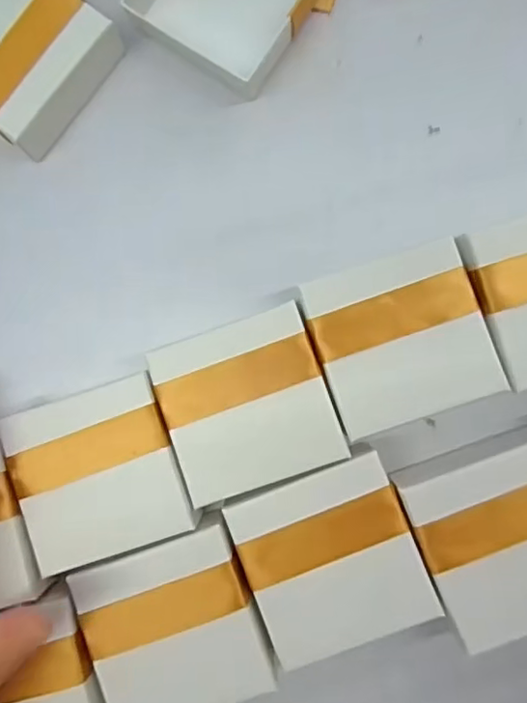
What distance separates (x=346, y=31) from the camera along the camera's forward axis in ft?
0.905

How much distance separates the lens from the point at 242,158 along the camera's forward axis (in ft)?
0.908

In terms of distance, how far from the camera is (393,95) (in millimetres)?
278

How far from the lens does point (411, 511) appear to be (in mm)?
257

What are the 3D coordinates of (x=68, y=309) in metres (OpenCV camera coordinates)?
(-0.099, -0.022, 0.291)

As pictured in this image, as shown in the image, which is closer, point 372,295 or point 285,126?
point 372,295

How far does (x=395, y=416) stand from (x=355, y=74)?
161 millimetres

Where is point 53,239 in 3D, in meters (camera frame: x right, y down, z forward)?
(-0.107, -0.057, 0.291)

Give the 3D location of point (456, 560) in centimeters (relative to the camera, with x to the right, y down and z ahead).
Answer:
(7.8, 8.4, 25.6)

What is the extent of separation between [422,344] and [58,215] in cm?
18.6

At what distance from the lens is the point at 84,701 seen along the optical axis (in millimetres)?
258

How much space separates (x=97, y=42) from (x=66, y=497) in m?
0.204

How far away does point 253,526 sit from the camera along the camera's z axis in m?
0.259

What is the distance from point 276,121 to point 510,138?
0.110 metres

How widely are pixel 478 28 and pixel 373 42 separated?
0.050 meters

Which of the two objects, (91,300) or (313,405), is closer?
(313,405)

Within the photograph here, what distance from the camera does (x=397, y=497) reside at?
25.8 centimetres

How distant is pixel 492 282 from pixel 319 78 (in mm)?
125

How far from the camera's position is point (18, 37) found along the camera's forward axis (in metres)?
0.250

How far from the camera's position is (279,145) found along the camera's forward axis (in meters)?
0.277

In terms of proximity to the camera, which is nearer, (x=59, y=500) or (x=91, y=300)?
(x=59, y=500)
